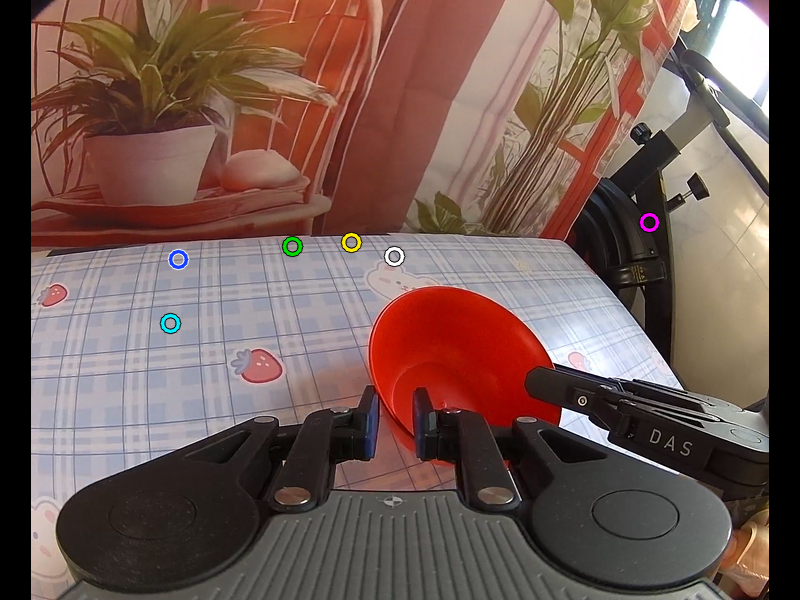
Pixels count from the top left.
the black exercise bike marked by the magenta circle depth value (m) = 0.521
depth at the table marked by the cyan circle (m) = 0.177
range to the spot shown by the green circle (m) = 0.260
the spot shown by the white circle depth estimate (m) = 0.289
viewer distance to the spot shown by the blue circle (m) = 0.215
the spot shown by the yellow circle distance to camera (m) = 0.289
